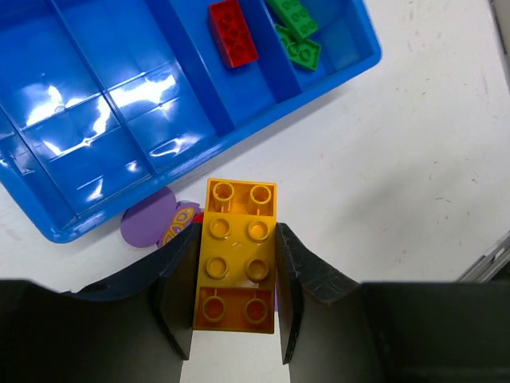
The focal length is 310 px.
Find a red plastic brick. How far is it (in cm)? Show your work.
Pixel: (227, 23)
Endpoints: (214, 39), (247, 27)
Size in the image = √((247 - 214)² + (39 - 27)²) = 35 px
Physical size ≈ 3.6 cm
Distance from the camera = focal length · physical size / size in the image = 310 · 3.6 / 35 = 31.9 cm
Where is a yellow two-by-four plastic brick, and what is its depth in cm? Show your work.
Pixel: (234, 301)
Endpoints: (233, 330), (241, 181)
Size in the image = √((241 - 233)² + (330 - 181)²) = 149 px
Physical size ≈ 6.2 cm
Distance from the camera = focal length · physical size / size in the image = 310 · 6.2 / 149 = 12.9 cm
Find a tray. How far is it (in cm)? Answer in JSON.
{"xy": [121, 97], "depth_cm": 30.2}
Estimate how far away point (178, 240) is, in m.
0.117
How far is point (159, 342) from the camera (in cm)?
7.7
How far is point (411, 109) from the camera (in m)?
0.451
